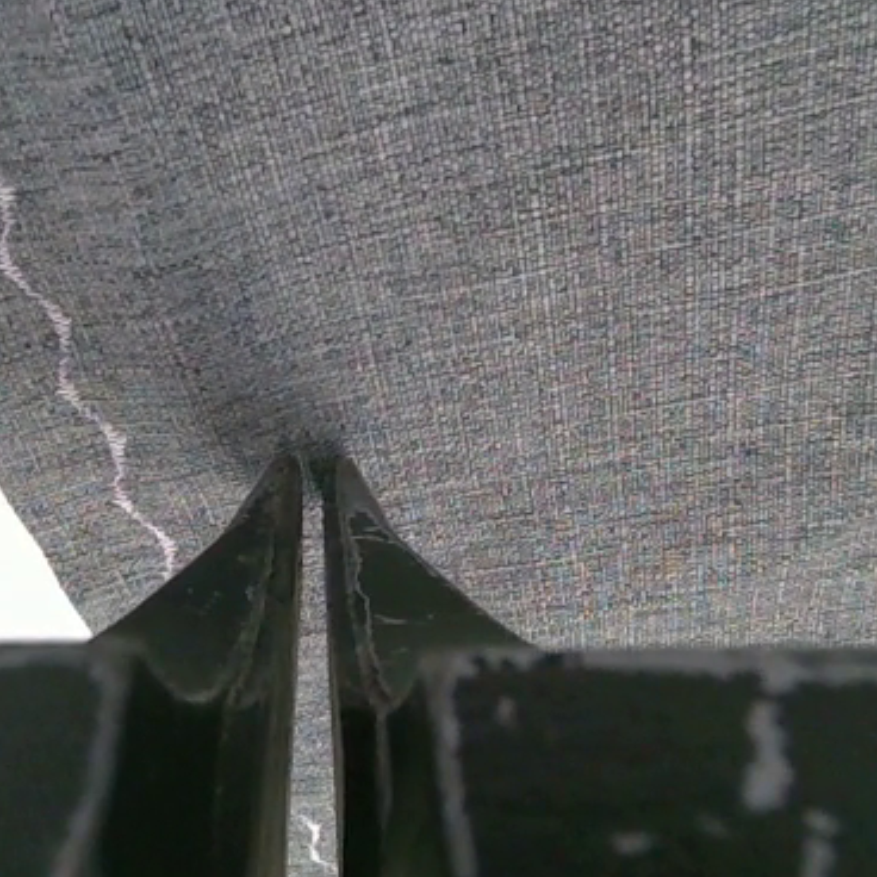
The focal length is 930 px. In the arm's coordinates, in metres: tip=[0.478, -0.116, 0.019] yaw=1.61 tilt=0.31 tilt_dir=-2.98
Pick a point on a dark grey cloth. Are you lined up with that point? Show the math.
Dark grey cloth: at (589, 158)
Spot straight below the gripper: (310, 473)
Error right in the picture ≈ 0.037 m
Error up in the picture ≈ 0.055 m
Picture right, in the arm's axes = (cos(yaw), sin(yaw)) = (cos(1.61), sin(1.61)) = (-0.039, 0.999)
Picture up, in the arm's axes = (-sin(yaw), cos(yaw)) = (-0.999, -0.039)
Move = error right · picture right + error up · picture up = 0.037 · (-0.039, 0.999) + 0.055 · (-0.999, -0.039) = (-0.056, 0.035) m
Target = tip + move = (0.478, -0.116) + (-0.056, 0.035) = (0.422, -0.081) m
Length of the move = √((-0.056)² + 0.035²) = 0.066 m
Lined up (within 0.02 m)? 0.066 ≥ 0.02, so no
